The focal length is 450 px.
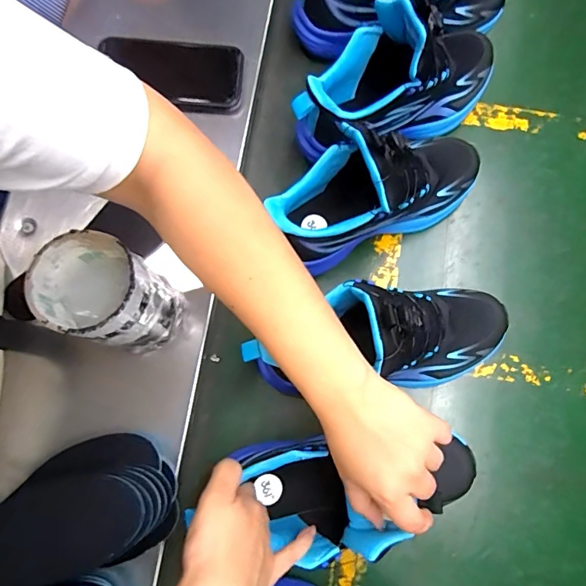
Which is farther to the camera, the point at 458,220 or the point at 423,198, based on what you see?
the point at 458,220

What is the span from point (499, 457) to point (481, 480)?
0.099 feet

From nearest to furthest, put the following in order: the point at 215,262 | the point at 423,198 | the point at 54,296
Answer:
the point at 215,262
the point at 54,296
the point at 423,198

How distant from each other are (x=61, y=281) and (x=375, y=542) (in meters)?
0.332

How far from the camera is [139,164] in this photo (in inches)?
10.05

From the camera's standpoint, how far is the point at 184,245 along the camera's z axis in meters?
0.282

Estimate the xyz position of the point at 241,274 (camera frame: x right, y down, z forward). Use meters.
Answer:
(-0.029, -0.011, 0.275)

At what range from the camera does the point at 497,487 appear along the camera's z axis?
0.436 metres

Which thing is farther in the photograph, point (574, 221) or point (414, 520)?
point (574, 221)

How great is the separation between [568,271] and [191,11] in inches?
22.51

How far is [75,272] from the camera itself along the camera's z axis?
412 millimetres

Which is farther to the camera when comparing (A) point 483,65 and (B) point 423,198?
(A) point 483,65

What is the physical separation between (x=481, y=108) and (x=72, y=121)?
1.541 ft

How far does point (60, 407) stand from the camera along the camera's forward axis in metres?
0.509

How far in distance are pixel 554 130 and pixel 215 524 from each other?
551 mm

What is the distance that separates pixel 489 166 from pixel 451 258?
0.126 m

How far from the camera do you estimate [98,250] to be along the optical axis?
41.3 centimetres

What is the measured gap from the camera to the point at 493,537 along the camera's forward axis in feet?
1.387

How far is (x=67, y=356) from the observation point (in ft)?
1.705

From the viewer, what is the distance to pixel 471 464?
1.318 ft

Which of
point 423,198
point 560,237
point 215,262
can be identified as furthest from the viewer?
point 560,237

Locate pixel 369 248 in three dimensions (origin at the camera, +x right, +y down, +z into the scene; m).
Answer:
(0.088, -0.050, 0.501)

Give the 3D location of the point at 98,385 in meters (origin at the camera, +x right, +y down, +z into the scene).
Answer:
(-0.214, 0.104, 0.524)
